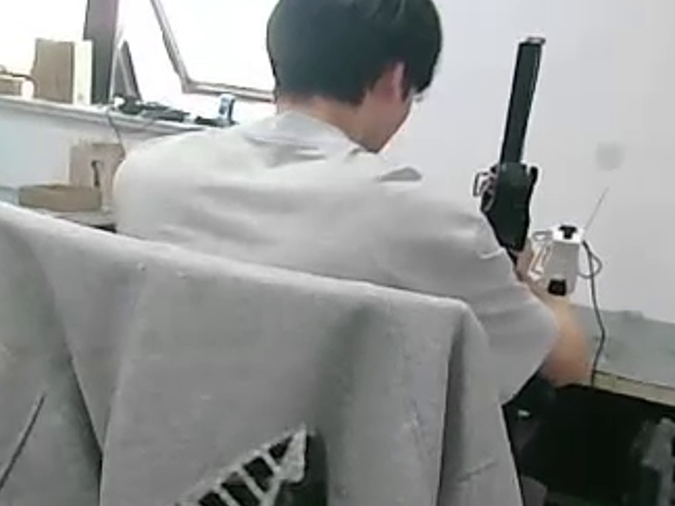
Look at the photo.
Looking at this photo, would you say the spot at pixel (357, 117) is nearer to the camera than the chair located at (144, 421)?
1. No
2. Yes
1
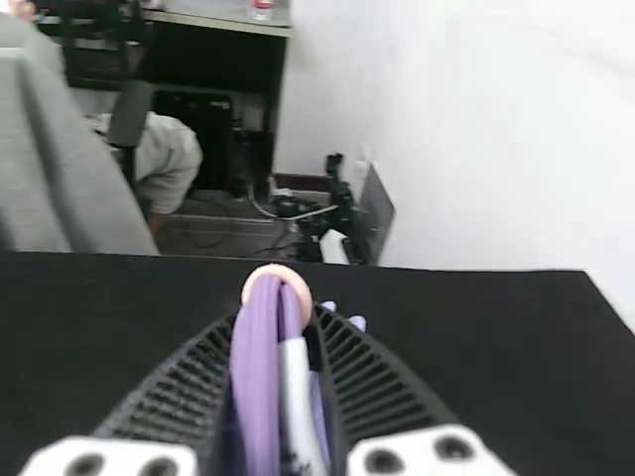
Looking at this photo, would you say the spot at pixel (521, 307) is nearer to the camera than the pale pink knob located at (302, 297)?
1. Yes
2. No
2
